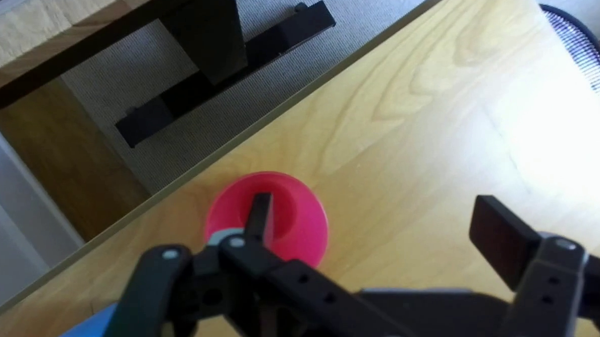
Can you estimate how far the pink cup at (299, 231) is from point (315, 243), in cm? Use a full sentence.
The distance separating point (315, 243) and the pink cup at (299, 231) is roughly 1.2 centimetres.

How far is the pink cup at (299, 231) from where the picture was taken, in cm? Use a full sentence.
The pink cup at (299, 231) appears at a camera distance of 21.8 centimetres.

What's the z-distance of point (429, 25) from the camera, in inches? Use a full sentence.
The distance between the lens and point (429, 25) is 12.6 inches.

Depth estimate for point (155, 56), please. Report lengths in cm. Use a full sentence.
In this image, the depth of point (155, 56) is roughly 113.2 centimetres.

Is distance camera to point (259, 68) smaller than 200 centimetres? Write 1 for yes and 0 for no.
1

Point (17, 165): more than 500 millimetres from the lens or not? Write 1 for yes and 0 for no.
1

